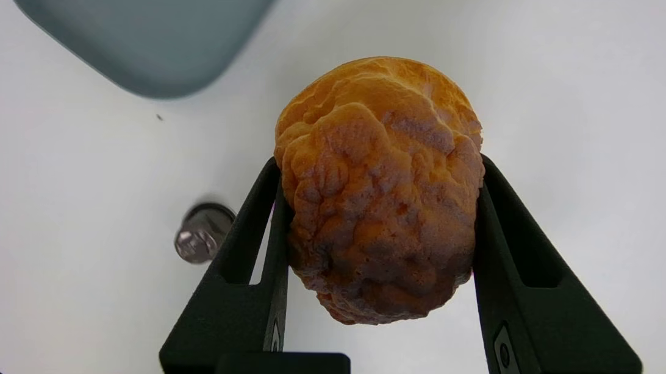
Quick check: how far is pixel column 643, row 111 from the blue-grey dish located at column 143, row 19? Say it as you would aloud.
twenty-nine centimetres
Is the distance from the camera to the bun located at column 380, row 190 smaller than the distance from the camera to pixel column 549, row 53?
yes
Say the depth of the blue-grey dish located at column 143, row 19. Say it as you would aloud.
twenty-two centimetres
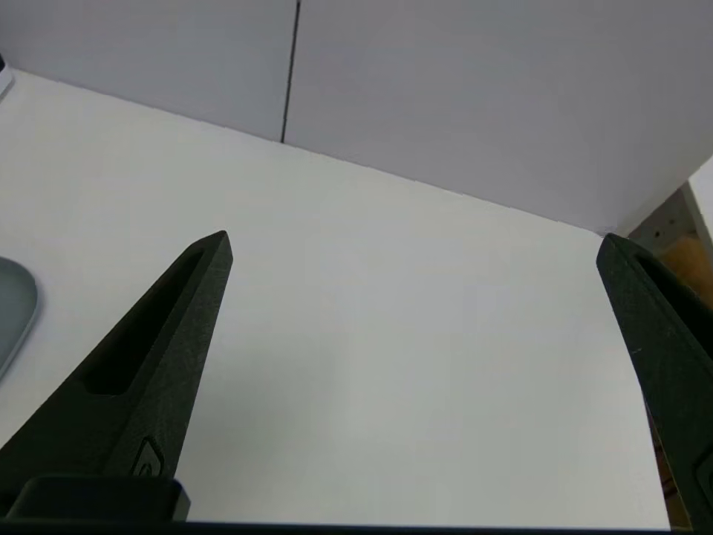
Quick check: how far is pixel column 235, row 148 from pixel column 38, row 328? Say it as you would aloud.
twenty-six centimetres
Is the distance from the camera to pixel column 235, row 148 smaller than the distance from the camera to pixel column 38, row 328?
no
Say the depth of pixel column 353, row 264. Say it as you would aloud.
forty-eight centimetres
